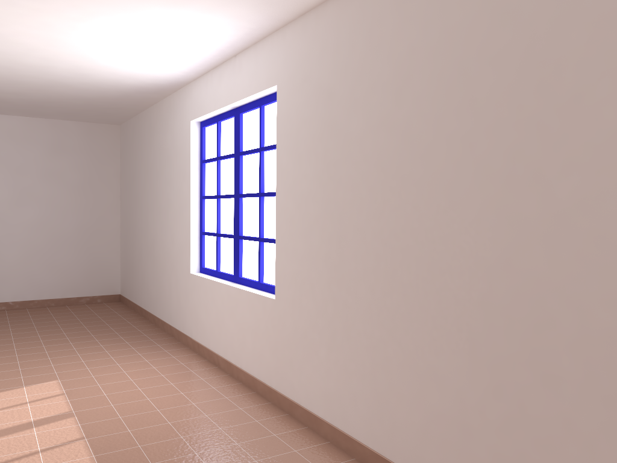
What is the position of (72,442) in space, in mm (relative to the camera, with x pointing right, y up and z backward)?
(-1322, -1177, -2988)

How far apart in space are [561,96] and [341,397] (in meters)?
1.90

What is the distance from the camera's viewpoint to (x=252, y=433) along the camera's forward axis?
3127 millimetres

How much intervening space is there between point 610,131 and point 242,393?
2.96 metres

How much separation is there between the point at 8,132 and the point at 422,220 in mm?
6344

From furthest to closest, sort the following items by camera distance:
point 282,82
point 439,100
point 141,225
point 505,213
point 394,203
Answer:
1. point 141,225
2. point 282,82
3. point 394,203
4. point 439,100
5. point 505,213

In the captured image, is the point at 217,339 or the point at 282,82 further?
the point at 217,339

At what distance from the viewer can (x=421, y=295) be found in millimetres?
2401

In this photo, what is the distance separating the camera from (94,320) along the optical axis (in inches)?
248

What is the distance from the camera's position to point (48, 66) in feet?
14.7

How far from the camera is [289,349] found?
3.44 meters

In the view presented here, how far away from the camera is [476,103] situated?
2126 millimetres

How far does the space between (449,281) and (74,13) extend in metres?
2.74

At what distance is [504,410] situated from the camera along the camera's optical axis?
2.02m

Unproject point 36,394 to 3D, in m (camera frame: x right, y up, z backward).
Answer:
(-1.91, -1.14, -3.75)

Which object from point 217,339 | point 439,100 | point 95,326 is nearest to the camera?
point 439,100

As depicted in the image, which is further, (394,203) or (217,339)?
(217,339)

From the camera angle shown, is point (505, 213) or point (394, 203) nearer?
point (505, 213)

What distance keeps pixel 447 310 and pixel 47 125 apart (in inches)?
257

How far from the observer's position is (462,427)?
2.20 meters

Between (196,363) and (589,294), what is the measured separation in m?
3.49

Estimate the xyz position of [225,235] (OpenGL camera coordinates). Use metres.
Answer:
(-0.72, -0.03, -4.58)

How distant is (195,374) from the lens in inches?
168
